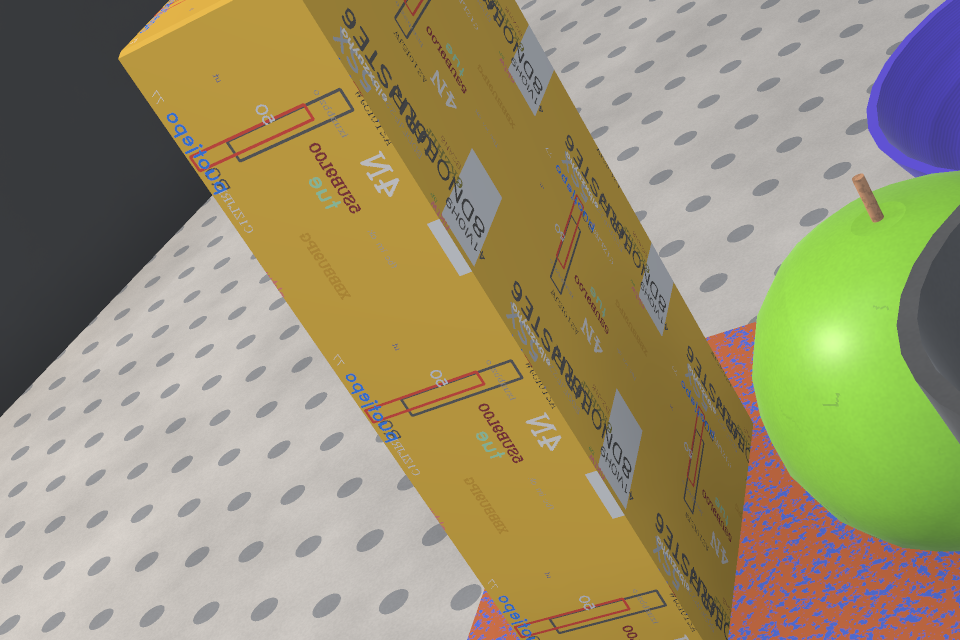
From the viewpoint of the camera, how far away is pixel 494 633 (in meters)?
0.401

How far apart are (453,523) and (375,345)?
46mm

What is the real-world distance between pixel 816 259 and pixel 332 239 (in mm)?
97

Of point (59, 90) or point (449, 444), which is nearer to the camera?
point (449, 444)

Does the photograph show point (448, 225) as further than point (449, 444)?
No

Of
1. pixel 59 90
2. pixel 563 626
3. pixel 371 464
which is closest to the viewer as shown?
pixel 563 626

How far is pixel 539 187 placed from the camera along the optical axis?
34.1cm

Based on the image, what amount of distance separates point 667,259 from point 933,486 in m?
0.230

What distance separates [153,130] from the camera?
846mm

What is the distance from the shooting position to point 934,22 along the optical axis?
474mm

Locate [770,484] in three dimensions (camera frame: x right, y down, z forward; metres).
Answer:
(0.072, 0.041, 0.392)

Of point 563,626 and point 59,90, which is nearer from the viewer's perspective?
point 563,626

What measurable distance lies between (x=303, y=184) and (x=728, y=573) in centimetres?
14.1

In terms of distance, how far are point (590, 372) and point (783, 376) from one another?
0.041 m

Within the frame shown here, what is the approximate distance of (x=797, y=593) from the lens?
1.163ft

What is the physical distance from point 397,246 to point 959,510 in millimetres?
118

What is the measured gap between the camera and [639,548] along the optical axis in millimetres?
329

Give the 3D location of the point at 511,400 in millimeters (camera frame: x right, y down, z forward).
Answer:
(6, 16, 315)

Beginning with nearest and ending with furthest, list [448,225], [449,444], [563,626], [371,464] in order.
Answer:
[448,225] → [449,444] → [563,626] → [371,464]

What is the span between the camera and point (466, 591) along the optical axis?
0.425m

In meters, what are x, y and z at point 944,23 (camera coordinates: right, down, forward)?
(0.139, -0.089, 0.475)

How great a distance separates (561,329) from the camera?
1.074 feet

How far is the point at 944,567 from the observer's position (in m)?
0.337
